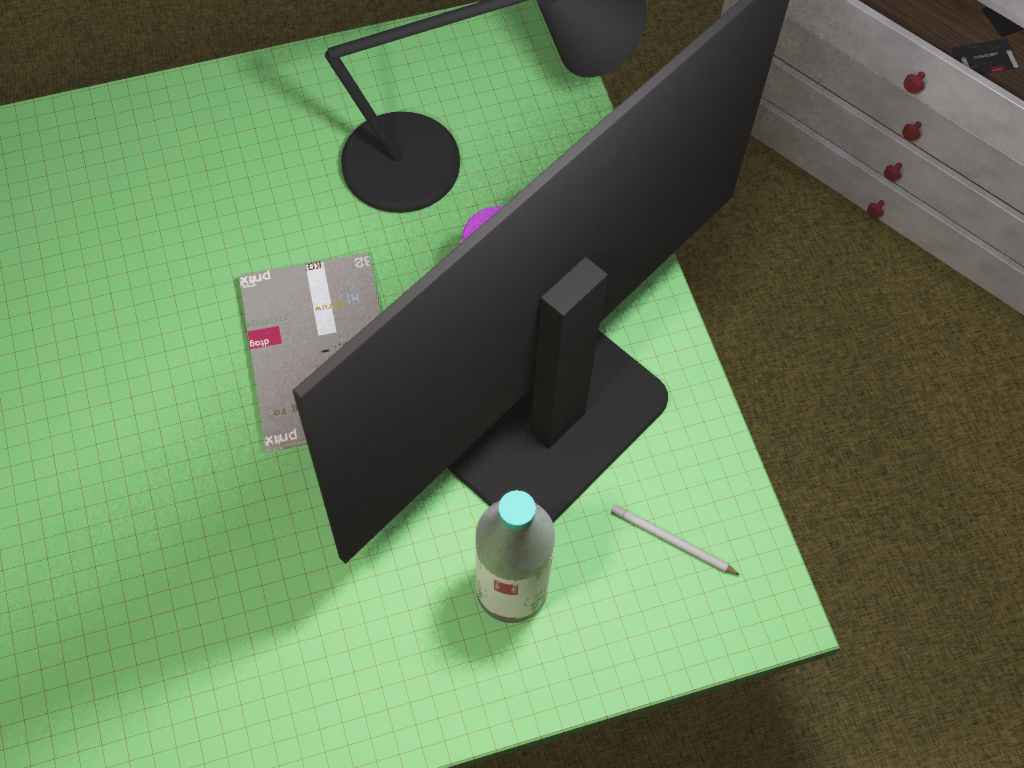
- Roughly how far is the monitor at (539, 307) from the spot at pixel (340, 331) in the actual scene?
- Straight line: 33 cm.
- Next: depth of the spot at pixel (340, 331) minus depth of the bottle at (513, 558).
- 26 cm behind.
- how far is it the bottle at (513, 558) to the pen at (673, 539)
- Estimated: 23 cm.
- What's the depth of the monitor at (539, 307) in this frame?
- 113 cm, roughly.
- What's the 3D distance the spot at pixel (160, 11) to the spot at pixel (535, 360)?
- That's roughly 159 cm.
- Next, the distance between the spot at pixel (447, 137) and the spot at pixel (83, 33).
- About 125 cm.
- Range to the pen at (673, 539)?
- The camera is 131 cm from the pen at (673, 539).
- Could you tell me how far apart the spot at pixel (560, 387) and the spot at pixel (281, 395) really are?
- Just about 31 cm.
